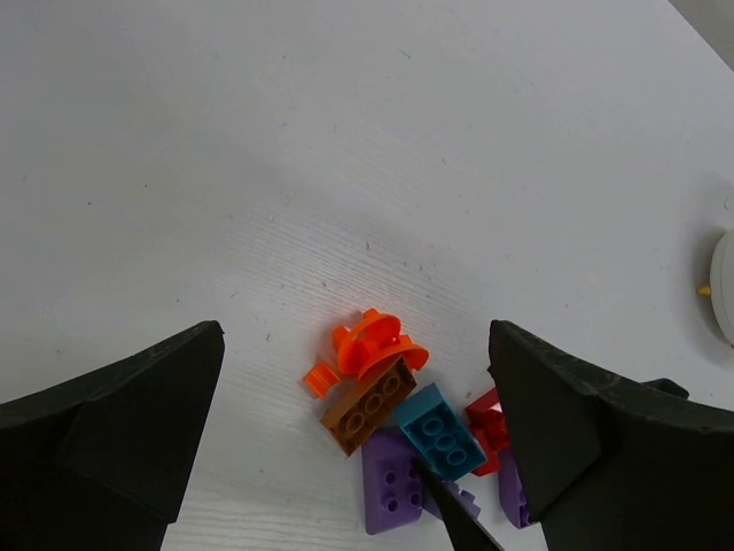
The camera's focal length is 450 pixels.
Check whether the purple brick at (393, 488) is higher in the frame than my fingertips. no
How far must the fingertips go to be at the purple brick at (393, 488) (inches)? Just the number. 6.4
